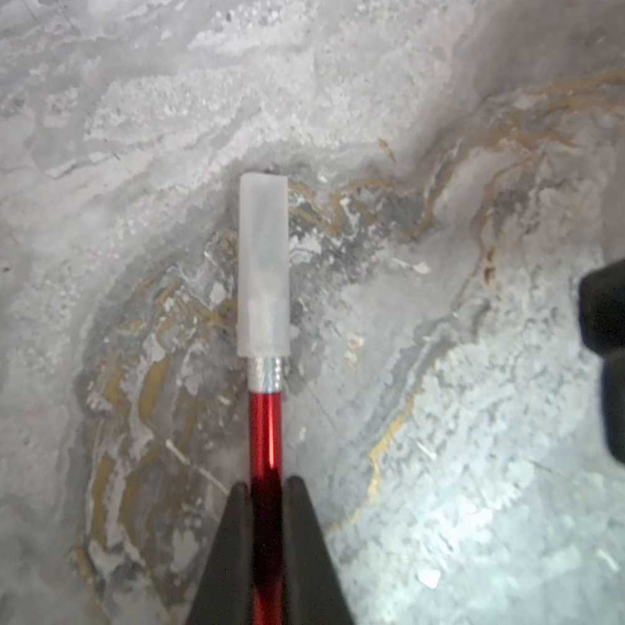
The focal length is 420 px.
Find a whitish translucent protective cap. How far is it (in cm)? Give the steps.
Pixel: (264, 338)
Endpoints: (263, 174), (263, 356)
Apparent size = 356 − 174 = 182 px
Physical size ≈ 4.2 cm
Depth = focal length × physical size / apparent size = 420 × 4.2 / 182 = 9.7 cm
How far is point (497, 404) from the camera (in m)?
0.10
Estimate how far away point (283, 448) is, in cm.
10.0
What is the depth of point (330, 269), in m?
0.11
